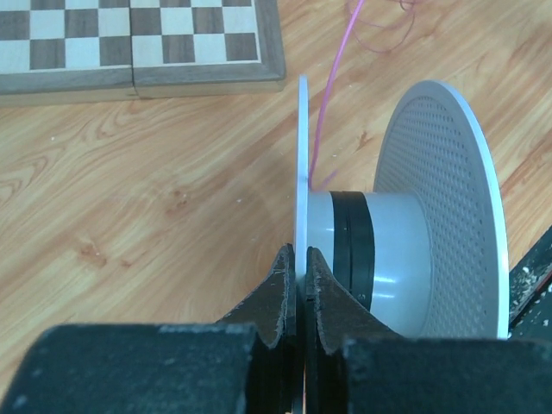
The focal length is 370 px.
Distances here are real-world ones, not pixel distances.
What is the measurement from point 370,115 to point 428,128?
23.4cm

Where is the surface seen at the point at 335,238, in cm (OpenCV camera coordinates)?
(2.7, 1.4, 16.9)

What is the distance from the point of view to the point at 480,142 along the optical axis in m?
0.125

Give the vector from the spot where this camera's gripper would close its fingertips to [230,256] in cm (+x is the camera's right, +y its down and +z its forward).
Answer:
(-5.2, 2.8, 20.4)

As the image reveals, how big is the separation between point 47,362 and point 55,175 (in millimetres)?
375

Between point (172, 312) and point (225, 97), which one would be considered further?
point (225, 97)

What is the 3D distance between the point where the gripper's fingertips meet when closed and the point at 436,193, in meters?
0.065

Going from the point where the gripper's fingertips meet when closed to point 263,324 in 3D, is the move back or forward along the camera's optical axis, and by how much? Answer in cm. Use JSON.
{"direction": "back", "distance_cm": 7.3}

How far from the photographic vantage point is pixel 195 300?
343 millimetres

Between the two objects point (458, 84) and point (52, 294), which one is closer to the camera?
point (52, 294)

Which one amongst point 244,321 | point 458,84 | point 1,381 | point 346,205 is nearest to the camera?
point 244,321

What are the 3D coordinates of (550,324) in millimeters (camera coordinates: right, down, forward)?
(278, 120, 353)

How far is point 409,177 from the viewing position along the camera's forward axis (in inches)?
7.43

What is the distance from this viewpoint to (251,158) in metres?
0.374

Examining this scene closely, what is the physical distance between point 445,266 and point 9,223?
36.5cm

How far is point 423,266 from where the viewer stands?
0.162 meters

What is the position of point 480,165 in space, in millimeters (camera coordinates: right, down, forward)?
(70, -14, 122)

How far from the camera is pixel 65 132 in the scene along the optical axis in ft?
1.209

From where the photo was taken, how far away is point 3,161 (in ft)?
1.179

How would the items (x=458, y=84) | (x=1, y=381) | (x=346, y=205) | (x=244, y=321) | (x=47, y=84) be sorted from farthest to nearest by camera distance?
(x=458, y=84) > (x=47, y=84) > (x=1, y=381) > (x=346, y=205) > (x=244, y=321)

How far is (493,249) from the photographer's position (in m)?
0.113

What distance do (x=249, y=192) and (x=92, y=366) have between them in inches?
13.17

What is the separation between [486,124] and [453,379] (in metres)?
0.442

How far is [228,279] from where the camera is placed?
348 mm

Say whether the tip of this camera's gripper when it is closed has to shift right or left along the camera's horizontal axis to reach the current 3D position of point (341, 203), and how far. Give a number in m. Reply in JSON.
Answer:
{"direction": "right", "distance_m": 0.022}

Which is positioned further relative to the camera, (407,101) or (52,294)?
(52,294)

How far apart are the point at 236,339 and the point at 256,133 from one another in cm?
35.7
